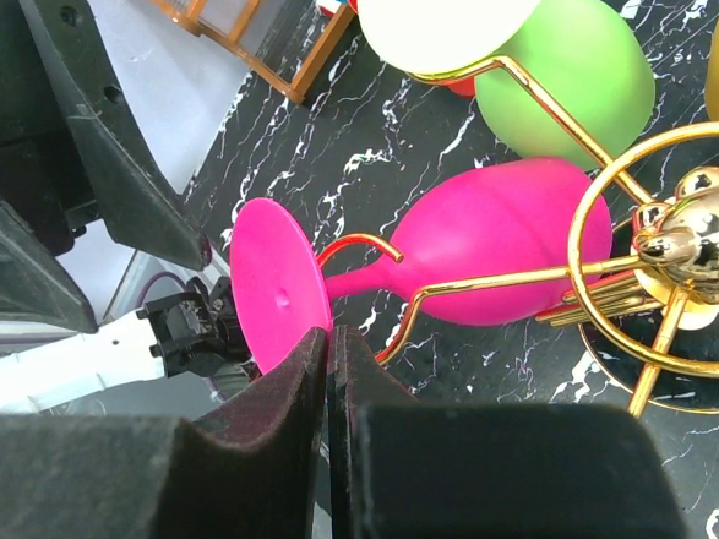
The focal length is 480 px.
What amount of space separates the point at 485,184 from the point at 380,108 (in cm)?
35.6

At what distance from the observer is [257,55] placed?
2.198 ft

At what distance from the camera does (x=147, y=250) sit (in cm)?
20.8

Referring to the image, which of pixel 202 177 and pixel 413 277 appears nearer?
pixel 413 277

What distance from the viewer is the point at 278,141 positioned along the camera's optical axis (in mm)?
633

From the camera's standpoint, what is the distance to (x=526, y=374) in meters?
0.43

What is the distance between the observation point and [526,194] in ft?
0.72

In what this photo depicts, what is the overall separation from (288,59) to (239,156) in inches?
5.69

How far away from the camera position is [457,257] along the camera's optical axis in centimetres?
20.6

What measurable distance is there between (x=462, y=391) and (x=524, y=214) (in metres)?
0.28

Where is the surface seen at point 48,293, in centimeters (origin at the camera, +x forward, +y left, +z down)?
(15.3, 10.0, 0.8)

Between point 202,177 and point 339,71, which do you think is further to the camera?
point 202,177

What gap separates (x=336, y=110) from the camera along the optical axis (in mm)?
583

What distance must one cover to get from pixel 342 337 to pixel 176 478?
8.7 centimetres

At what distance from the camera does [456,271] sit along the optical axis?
207 mm

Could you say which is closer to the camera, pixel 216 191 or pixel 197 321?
pixel 197 321

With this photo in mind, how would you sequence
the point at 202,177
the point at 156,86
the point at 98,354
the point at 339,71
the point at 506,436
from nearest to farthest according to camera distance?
the point at 506,436 → the point at 98,354 → the point at 339,71 → the point at 156,86 → the point at 202,177

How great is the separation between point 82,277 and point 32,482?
0.85 m

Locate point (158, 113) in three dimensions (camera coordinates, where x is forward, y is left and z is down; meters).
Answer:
(0.686, 0.287, -0.223)

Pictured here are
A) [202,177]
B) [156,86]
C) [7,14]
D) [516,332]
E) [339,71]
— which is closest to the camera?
[7,14]

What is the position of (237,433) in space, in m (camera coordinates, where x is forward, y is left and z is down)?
(0.067, 0.017, 0.023)

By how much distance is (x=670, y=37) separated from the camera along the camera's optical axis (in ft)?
1.28

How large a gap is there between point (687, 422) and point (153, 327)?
0.49 meters
